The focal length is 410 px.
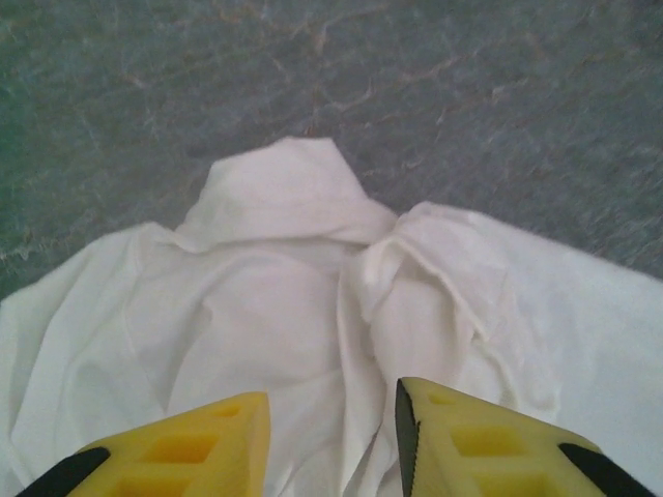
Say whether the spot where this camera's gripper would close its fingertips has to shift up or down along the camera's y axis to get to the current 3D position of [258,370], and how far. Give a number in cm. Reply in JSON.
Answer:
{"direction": "down", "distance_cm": 2.0}

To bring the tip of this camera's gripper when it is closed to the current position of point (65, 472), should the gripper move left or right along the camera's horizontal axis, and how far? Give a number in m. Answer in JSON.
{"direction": "left", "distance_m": 0.040}

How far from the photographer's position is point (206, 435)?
0.07m

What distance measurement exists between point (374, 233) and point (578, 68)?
0.23 meters

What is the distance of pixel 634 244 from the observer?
26.8 cm

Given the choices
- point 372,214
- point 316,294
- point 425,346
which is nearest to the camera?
point 425,346

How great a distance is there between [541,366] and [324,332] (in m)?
0.13

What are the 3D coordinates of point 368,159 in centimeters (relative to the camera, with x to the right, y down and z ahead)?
(2.9, -6.1, 27.8)

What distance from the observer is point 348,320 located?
0.19m

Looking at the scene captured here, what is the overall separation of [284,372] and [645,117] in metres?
0.32

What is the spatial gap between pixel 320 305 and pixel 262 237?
0.165 ft

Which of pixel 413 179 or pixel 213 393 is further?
pixel 413 179

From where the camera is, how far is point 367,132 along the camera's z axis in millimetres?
285

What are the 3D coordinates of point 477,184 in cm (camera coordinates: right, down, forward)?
(10.2, -4.4, 27.6)

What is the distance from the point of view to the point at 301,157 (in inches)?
9.70

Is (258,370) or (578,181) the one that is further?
(578,181)

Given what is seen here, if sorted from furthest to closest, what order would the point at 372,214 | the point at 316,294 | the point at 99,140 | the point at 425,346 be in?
the point at 99,140 → the point at 372,214 → the point at 316,294 → the point at 425,346

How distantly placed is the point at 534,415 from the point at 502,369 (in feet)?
0.10

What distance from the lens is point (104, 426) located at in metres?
0.19

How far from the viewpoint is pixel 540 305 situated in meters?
0.25

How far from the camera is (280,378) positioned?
185 mm

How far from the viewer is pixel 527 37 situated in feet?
1.05

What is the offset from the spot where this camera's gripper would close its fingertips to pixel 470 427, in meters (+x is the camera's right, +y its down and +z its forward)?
(0.024, -0.004, -0.023)

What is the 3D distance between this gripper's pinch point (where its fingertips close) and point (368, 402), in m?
0.09

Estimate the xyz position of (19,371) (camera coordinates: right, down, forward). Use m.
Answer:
(-0.158, 0.063, 0.208)

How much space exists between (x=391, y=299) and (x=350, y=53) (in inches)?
8.27

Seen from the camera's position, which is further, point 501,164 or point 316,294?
point 501,164
